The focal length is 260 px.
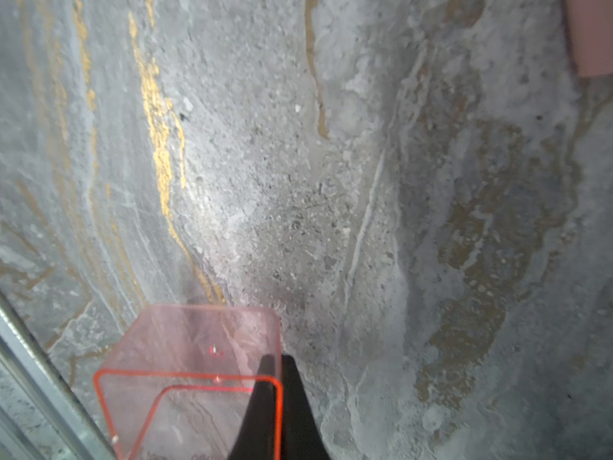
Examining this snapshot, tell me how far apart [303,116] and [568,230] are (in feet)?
0.348

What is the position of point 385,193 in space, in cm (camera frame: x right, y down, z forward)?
(2.8, -1.2, 9.6)

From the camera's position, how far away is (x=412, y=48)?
80mm

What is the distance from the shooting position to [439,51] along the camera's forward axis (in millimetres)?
81

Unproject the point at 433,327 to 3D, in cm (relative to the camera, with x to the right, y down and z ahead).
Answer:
(5.4, 3.9, 11.9)

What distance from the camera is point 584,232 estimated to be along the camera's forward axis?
10.7 centimetres

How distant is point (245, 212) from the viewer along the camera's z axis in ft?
0.309

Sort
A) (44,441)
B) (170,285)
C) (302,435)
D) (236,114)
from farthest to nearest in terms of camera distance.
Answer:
(44,441)
(170,285)
(236,114)
(302,435)

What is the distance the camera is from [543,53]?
0.277 ft

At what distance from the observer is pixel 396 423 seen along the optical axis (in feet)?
0.459

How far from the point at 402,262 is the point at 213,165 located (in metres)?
0.080

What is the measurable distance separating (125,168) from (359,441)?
0.546 feet

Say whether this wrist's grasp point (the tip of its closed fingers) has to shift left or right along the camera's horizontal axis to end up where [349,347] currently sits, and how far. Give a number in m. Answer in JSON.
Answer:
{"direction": "right", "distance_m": 0.028}

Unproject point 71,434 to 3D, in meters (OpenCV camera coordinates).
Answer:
(-0.130, 0.105, 0.131)

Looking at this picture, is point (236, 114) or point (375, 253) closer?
point (236, 114)

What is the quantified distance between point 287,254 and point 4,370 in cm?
15.2

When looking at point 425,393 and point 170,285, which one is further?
point 425,393

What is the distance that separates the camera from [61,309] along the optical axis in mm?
103

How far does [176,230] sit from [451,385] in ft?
0.467

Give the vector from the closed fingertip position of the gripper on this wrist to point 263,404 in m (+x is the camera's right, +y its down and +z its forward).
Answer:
(-0.002, -0.005, -0.025)

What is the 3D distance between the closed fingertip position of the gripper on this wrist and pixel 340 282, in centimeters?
3.9

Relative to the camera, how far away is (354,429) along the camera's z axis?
140 millimetres

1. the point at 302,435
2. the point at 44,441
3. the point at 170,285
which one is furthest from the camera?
the point at 44,441

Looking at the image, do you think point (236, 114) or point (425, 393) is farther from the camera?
point (425, 393)

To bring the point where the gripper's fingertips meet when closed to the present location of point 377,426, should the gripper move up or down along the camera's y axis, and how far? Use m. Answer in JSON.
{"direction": "down", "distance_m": 0.046}

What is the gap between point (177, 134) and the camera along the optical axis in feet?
0.271
